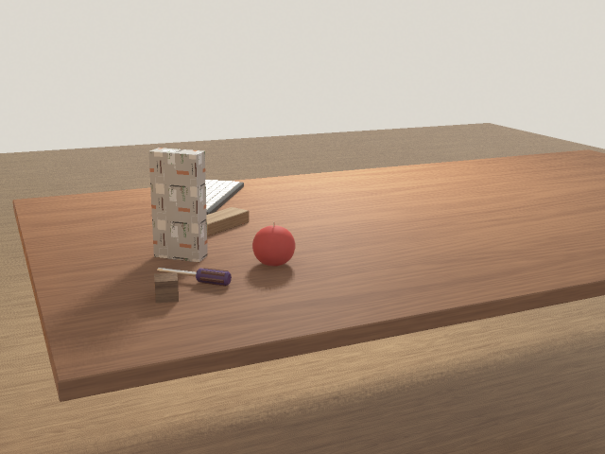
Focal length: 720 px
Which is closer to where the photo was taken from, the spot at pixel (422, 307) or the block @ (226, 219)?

spot at pixel (422, 307)

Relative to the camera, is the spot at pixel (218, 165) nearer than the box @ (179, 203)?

no

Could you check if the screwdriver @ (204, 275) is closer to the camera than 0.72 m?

no

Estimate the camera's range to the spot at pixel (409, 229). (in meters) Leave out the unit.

1.55

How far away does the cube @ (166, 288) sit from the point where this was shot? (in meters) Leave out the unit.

1.14

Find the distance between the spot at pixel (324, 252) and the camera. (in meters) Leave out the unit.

1.40

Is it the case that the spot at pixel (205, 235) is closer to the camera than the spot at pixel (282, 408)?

yes

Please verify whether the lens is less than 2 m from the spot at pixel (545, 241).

yes

